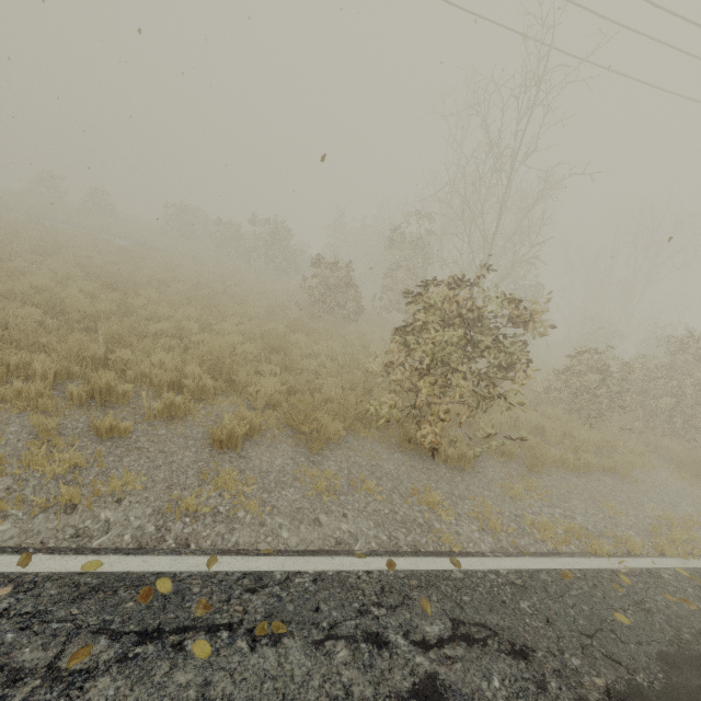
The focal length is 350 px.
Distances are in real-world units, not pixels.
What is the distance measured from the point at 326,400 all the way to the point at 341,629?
4599 mm

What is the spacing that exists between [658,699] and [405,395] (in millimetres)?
5176

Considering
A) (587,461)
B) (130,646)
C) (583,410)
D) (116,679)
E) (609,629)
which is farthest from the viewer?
(583,410)

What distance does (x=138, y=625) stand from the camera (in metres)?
2.51

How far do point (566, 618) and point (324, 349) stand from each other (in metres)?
7.53

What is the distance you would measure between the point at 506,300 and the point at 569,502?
3.61 metres

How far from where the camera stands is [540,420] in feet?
29.1

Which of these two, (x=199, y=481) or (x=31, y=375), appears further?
(x=31, y=375)

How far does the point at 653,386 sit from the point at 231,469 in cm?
1237

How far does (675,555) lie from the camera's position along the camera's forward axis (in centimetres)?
505

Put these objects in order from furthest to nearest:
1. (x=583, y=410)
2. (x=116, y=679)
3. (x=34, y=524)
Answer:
1. (x=583, y=410)
2. (x=34, y=524)
3. (x=116, y=679)

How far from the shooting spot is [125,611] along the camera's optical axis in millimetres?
2580

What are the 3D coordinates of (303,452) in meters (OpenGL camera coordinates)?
(-0.71, -1.56, -5.35)

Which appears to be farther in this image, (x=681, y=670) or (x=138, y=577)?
(x=681, y=670)

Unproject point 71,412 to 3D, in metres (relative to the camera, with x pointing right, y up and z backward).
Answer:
(-3.85, -0.85, -4.84)

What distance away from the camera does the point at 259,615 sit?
2795mm

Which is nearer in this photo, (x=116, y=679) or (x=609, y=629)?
(x=116, y=679)

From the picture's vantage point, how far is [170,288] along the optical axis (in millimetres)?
11703

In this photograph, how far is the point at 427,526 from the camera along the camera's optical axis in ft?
14.8

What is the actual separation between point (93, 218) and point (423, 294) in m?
27.2

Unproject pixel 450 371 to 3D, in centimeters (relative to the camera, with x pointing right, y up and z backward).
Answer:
(171, -36, -597)

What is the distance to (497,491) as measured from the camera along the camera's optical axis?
574cm
